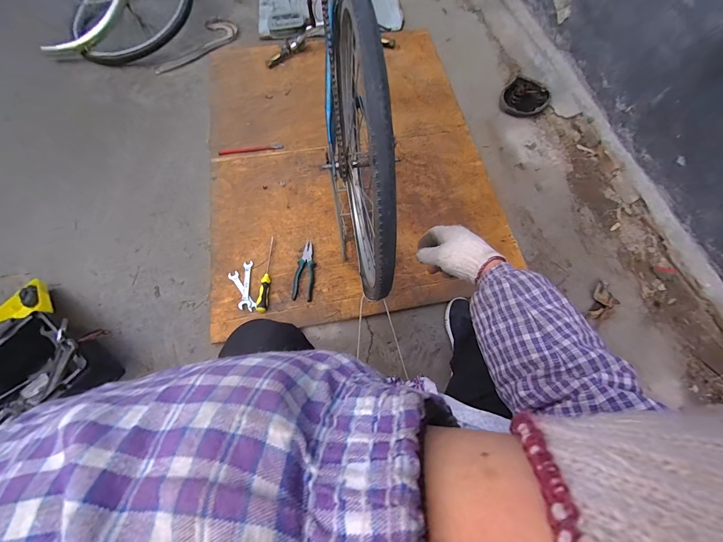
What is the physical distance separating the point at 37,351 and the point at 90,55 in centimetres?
124.7

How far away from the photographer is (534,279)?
1.297 feet

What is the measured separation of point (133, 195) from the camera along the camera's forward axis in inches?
43.06

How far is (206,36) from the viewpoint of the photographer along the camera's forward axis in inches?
55.60

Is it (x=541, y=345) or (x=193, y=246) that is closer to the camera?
(x=541, y=345)

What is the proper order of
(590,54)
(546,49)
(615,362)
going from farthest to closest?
(546,49) > (590,54) > (615,362)

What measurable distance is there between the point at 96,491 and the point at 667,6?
1.488 m

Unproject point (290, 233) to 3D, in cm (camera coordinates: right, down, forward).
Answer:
(-23.5, -12.4, 103.1)

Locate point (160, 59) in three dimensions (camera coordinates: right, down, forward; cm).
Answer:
(-86.6, -91.1, 134.4)

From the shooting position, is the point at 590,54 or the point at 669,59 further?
the point at 590,54

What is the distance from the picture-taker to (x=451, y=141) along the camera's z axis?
1.174m

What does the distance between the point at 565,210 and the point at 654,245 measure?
0.976ft

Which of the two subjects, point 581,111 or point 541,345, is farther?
point 581,111

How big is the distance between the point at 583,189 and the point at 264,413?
140.5 cm

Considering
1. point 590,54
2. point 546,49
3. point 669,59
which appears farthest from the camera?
point 546,49

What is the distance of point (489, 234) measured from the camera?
103.0cm

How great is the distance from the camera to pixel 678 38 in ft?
2.940

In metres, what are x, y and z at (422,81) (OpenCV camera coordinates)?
(0.257, -0.799, 1.315)

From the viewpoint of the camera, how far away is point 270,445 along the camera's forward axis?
0.073 meters

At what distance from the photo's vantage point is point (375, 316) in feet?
3.069

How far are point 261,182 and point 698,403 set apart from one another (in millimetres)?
1503

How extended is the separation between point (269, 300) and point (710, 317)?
1.337 meters

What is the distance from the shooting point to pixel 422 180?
1.122 metres
